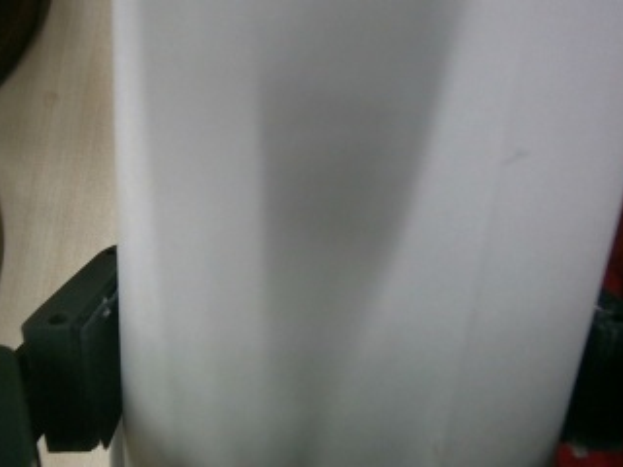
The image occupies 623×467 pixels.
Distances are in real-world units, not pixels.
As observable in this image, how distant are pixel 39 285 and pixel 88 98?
2.89 inches

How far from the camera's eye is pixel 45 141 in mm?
152

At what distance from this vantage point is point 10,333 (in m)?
0.148

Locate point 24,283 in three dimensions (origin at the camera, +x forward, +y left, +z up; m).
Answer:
(0.149, 0.108, -0.019)

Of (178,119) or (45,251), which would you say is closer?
(178,119)

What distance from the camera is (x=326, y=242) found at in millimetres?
51

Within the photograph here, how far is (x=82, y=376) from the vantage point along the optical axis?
0.060 meters

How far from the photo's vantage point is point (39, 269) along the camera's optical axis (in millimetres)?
150

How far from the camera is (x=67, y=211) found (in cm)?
15.2

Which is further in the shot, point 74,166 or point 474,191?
point 74,166

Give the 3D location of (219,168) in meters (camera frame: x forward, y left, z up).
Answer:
(0.050, 0.011, 0.008)

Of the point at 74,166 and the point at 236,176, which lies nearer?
the point at 236,176

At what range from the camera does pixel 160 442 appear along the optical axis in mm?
60

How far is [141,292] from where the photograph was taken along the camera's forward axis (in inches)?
2.22

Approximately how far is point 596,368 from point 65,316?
0.079 metres

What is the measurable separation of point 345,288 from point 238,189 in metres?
0.018

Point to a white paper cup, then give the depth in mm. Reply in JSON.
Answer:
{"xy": [388, 234], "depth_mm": 51}

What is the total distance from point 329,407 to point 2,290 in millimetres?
149
